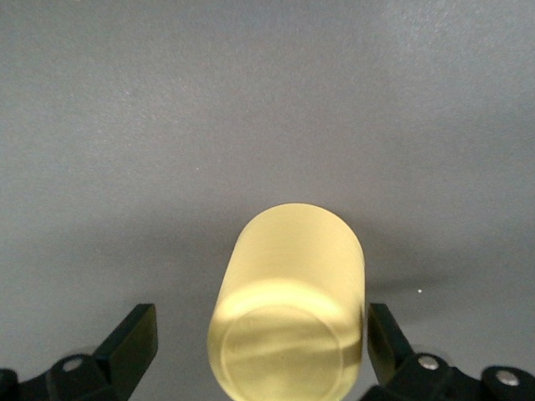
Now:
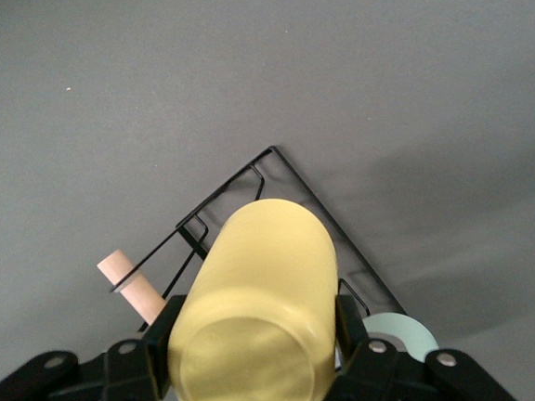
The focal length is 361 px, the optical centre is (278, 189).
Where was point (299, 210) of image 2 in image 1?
moved
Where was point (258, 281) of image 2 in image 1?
moved
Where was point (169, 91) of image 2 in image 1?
out of view
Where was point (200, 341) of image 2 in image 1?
moved
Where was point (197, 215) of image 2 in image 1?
out of view
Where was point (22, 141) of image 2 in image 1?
out of view
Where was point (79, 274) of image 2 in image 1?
out of view
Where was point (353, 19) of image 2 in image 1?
[75, 294]
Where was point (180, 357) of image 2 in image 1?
moved
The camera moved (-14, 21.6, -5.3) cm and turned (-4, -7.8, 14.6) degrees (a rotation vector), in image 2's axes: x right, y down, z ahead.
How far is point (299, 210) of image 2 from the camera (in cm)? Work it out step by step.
Match in image 1: it moved, so can't triangulate
Depth by eye ≈ 18.4 cm
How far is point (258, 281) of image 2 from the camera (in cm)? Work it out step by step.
Match in image 1: it moved, so can't triangulate
Depth by eye ≈ 11.9 cm
